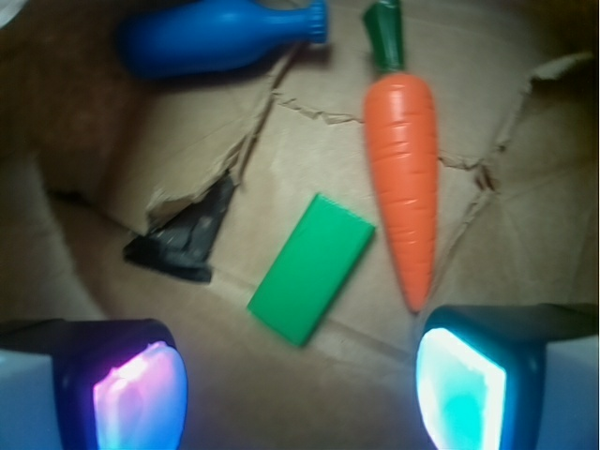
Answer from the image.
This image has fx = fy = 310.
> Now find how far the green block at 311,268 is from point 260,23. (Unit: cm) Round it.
11 centimeters
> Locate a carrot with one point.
405,169
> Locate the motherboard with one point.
not in view
